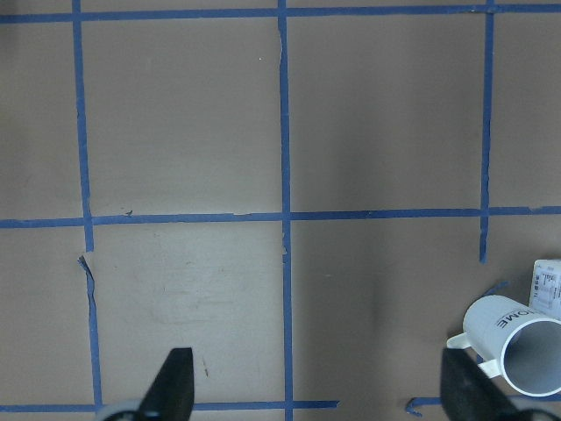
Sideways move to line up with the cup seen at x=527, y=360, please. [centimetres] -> Right 26.8 cm.
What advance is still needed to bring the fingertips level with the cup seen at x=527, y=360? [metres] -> Approximately 0.289 m.
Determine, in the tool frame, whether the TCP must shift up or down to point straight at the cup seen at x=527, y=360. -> Down.
